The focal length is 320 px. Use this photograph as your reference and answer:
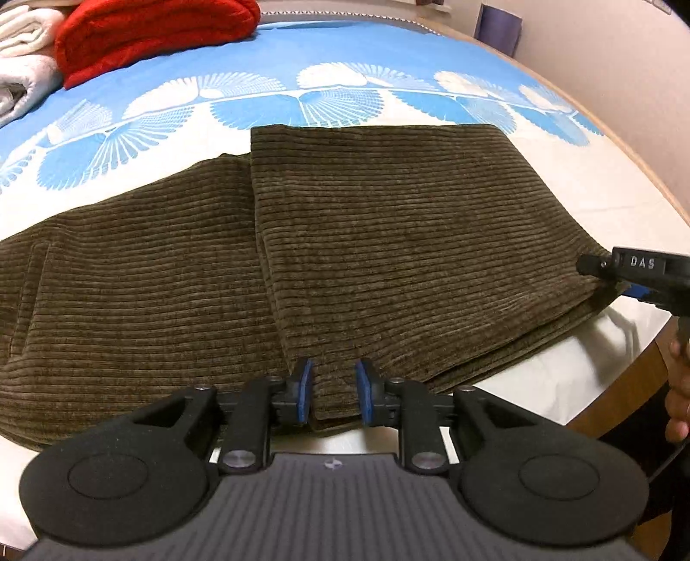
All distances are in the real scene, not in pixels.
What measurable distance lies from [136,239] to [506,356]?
291 mm

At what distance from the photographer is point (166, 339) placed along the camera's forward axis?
17.9 cm

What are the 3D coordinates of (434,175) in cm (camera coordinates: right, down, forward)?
(8.7, -9.9, 26.6)

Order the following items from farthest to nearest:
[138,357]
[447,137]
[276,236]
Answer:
[447,137] > [276,236] > [138,357]

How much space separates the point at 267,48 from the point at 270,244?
678 mm

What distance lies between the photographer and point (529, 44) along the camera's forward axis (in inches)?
36.65

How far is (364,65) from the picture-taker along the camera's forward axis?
1.816 ft

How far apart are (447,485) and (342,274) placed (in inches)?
6.29

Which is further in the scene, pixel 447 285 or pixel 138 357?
pixel 447 285

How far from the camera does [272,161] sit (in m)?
0.238

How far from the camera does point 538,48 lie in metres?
0.900

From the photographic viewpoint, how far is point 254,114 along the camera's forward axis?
0.384 m

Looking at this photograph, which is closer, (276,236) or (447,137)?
(276,236)

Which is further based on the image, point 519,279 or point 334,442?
point 519,279

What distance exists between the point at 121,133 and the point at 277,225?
35.2cm

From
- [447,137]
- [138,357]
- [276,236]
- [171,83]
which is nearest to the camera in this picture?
[138,357]

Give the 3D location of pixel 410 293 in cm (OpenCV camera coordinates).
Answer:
(4.7, 0.5, 20.3)

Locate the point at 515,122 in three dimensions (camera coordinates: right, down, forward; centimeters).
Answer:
(34.4, -31.6, 49.0)

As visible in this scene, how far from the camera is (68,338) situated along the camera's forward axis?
0.519 feet

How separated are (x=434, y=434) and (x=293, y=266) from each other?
0.480 feet

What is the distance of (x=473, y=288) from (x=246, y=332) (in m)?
0.154

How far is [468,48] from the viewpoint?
0.830m

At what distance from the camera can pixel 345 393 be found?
159 mm
